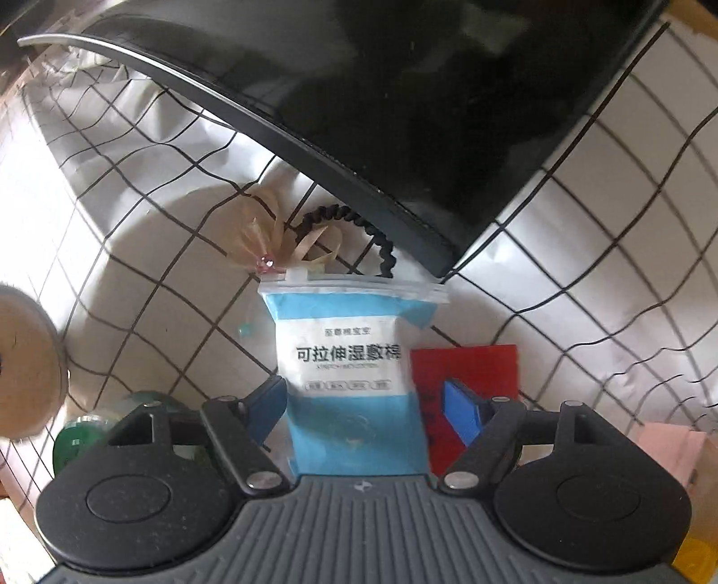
The range from the camera to the spot at pixel 219,311 is 175 mm.
Along the camera's viewing axis, the spot at pixel 269,395 is 106 mm out.
The spot at pixel 318,333 appears at a camera distance of 125 mm.
The depth of the spot at pixel 554,399 is 164 mm.
From the look of it, the spot at pixel 453,395 is 114 mm from the camera.
Comparing the spot at pixel 163,211 and the spot at pixel 378,350, the smaller distance from the camera belongs to the spot at pixel 378,350.
